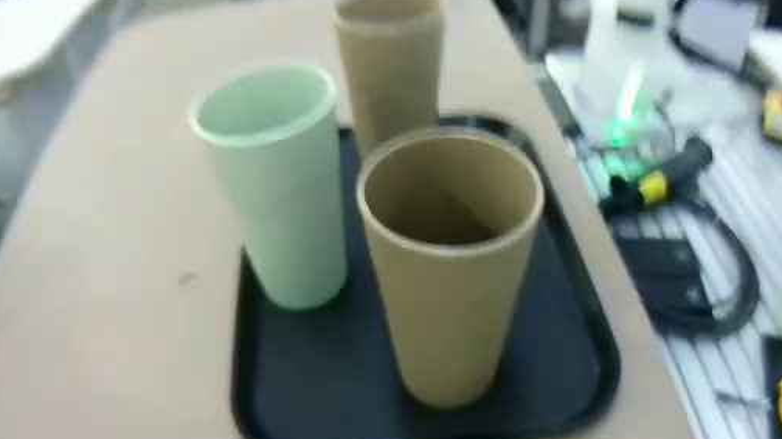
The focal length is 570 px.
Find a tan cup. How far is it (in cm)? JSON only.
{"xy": [449, 196], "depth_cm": 30.7}
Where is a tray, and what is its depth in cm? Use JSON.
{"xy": [320, 400], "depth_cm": 36.2}
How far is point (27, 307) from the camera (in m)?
0.399
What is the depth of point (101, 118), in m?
0.571
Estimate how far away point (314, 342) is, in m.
0.391
